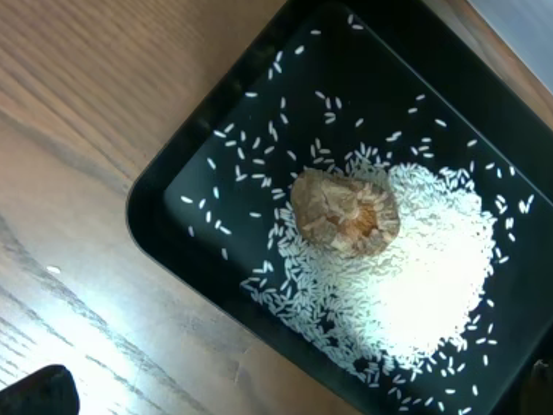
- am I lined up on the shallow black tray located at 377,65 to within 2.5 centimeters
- no
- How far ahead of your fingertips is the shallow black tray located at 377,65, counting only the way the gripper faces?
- 8.7 inches in the pointing direction.
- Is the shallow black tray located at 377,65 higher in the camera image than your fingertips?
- Yes.
